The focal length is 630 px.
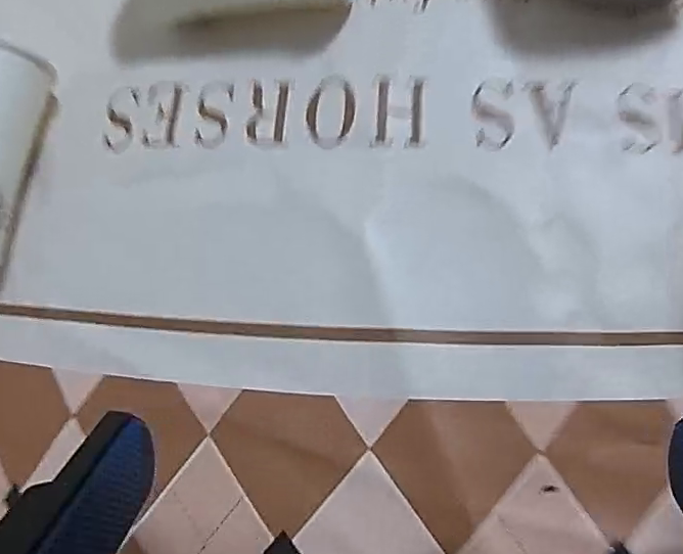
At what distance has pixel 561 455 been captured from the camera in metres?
0.205

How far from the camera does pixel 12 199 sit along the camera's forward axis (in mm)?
257

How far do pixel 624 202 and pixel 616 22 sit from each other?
0.083 m

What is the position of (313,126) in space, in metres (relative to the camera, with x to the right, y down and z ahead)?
(-0.012, -0.060, 0.246)

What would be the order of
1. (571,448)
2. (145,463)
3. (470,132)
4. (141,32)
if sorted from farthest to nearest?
(141,32)
(470,132)
(571,448)
(145,463)

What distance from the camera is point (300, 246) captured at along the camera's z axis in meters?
0.236

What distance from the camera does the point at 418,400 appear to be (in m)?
0.218

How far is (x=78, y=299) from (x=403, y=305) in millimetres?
134

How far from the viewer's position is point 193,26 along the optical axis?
0.266 metres

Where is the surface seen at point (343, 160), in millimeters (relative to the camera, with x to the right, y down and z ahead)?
(0, -45, 241)

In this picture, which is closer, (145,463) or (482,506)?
(145,463)

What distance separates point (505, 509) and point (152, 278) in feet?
0.521

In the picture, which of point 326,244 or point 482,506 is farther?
point 326,244

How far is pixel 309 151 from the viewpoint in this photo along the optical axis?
244 millimetres

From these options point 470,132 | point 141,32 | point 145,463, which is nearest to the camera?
point 145,463

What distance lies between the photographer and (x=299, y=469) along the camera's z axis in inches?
8.63

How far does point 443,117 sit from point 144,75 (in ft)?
0.445

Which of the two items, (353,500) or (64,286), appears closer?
(353,500)

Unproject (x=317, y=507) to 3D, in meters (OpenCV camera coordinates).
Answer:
(-0.010, 0.083, 0.216)

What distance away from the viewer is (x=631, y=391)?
0.674 ft

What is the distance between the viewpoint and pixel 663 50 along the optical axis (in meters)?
0.228

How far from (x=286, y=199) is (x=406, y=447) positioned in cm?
10.3

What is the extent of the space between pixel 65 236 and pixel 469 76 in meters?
0.184
